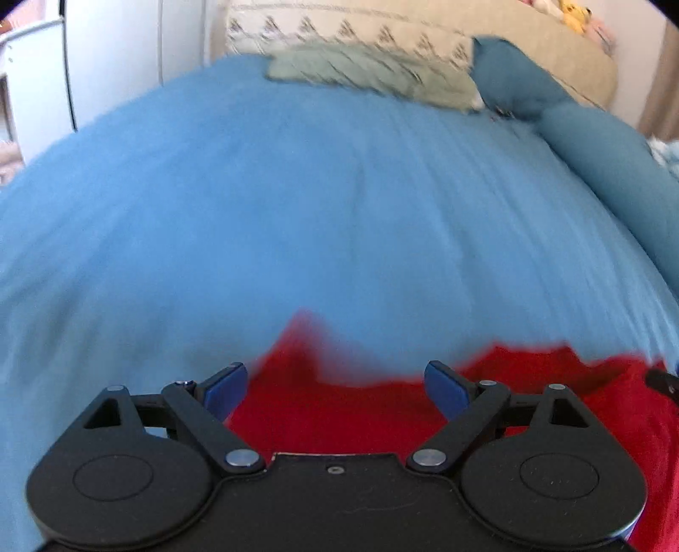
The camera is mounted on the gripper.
### How far away does pixel (553, 116) sit from the point where this was shot?
Roughly 690 millimetres

### Depth-wise, pixel (110, 415) or pixel (159, 381): which comes first?
Pixel (110, 415)

### Note to self: check how much farther pixel (525, 266) is from the camera than pixel (530, 364).
Roughly 92 millimetres

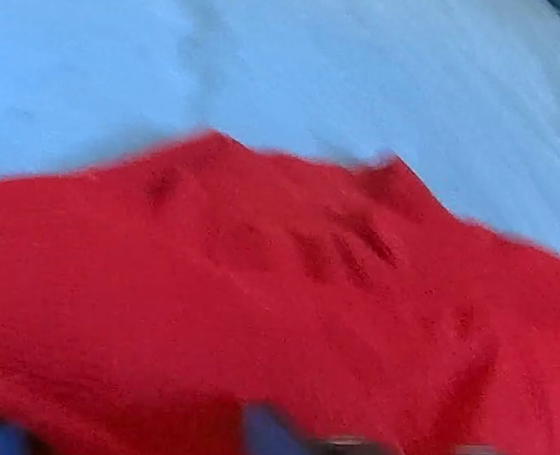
### How far away does pixel (274, 69) sit from the point where this was shot?
Roughly 300 millimetres

### Depth-wise, pixel (23, 212) or pixel (234, 206): which comes first?
Pixel (23, 212)

### Note to self: check how much farther pixel (19, 106) is from the camera than pixel (67, 427).
Roughly 96 millimetres

